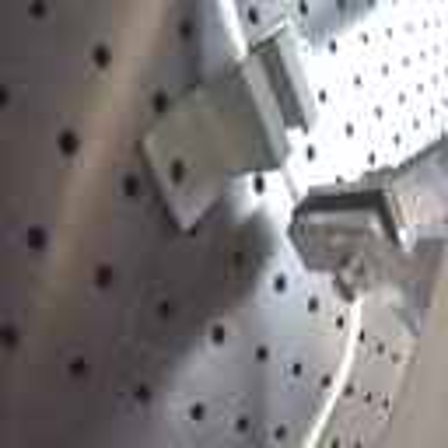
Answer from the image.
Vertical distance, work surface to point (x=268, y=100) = 2.8 cm
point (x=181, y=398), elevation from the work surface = 0.0 cm
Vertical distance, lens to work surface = 11.6 cm
